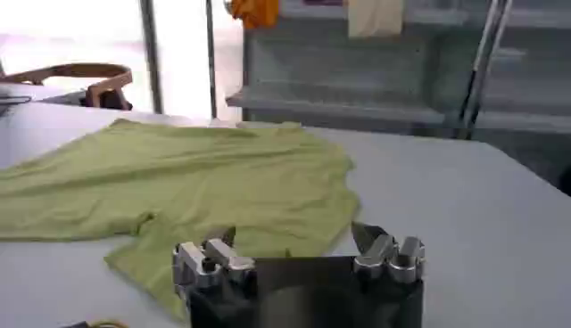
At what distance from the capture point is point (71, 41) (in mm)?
1942

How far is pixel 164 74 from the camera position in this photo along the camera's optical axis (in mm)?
1911

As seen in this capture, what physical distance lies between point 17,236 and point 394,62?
4.980ft

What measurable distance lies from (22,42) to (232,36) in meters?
1.512

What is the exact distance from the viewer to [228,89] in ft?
4.454

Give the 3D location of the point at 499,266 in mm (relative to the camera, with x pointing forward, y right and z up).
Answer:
(302, 217, -99)

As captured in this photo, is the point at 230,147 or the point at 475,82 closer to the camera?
the point at 230,147

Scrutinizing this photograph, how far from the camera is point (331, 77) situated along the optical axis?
1.526 metres

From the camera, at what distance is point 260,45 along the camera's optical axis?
59.67 inches

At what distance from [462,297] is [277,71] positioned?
1455 mm

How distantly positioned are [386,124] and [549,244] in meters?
1.253

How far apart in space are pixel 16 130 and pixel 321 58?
124.6 centimetres

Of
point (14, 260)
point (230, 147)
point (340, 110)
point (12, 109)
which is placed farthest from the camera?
point (340, 110)

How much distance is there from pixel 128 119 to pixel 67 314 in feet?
1.881

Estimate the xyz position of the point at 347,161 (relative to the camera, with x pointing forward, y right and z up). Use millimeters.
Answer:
(517, 102, 14)

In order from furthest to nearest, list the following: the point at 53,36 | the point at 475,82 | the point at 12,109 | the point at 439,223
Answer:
the point at 53,36, the point at 475,82, the point at 12,109, the point at 439,223

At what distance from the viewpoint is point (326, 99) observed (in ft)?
4.259

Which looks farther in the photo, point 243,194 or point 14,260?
point 243,194

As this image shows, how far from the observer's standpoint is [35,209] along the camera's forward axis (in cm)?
35.0

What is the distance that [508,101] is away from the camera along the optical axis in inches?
52.59

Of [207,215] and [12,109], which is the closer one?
[207,215]

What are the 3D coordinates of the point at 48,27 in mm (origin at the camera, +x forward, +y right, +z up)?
(1923, -1580, 936)

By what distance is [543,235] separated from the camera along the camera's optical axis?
13.87 inches
